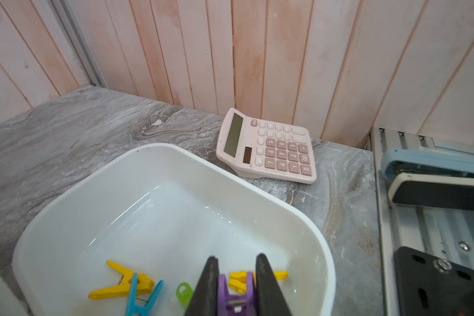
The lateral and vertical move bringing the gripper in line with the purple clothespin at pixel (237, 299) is 0.001 meters to the left and 0.000 meters down.
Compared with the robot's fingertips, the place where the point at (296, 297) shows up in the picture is lower.
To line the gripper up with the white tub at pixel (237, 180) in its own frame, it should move 0.002 meters to the left and 0.031 meters down.
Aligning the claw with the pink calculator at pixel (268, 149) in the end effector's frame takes 0.043 meters to the right and 0.050 meters down.
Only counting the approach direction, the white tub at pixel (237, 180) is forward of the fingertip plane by 0.109 meters.
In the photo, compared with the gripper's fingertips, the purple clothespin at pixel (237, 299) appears lower.
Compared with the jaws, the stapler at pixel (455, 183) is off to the right.
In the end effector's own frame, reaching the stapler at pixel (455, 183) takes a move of 0.244 meters to the right, 0.046 meters down and 0.123 meters forward.
